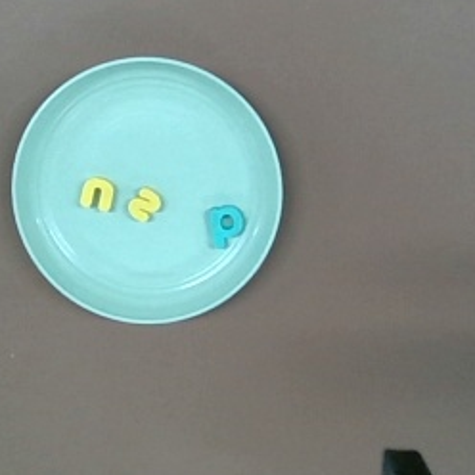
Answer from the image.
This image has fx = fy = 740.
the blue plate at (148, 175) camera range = 56.3 centimetres
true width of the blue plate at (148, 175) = 19.9 centimetres
